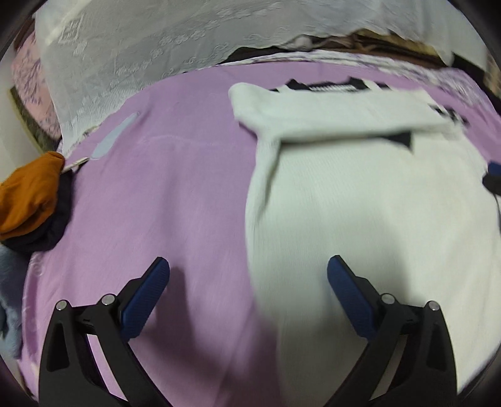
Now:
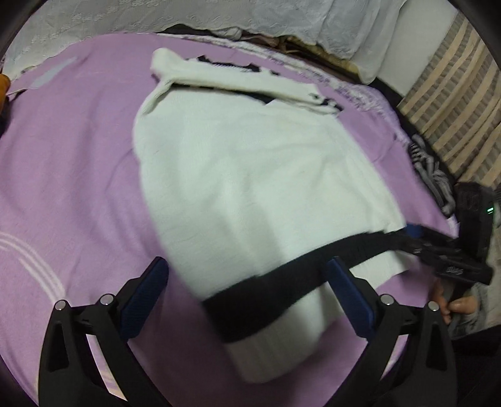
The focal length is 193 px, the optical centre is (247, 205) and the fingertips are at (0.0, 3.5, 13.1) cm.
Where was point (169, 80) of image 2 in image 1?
[273, 139]
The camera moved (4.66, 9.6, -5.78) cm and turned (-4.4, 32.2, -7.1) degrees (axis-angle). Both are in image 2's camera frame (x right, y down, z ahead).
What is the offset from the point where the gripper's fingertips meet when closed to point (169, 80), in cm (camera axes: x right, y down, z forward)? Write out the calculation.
In image 1: (273, 139)
Lens distortion: too large to triangulate
Depth by eye: about 20.2 cm
Right of the camera: about -10.5 cm
Down from the camera: about -16.6 cm
From the fingertips = (right, down, depth) - fingertips = (-10.5, -16.6, 20.2) - (0.0, 3.5, 13.1) = (-10.5, -20.1, 7.1) cm
If I closed now, would that point be between the fingertips? no
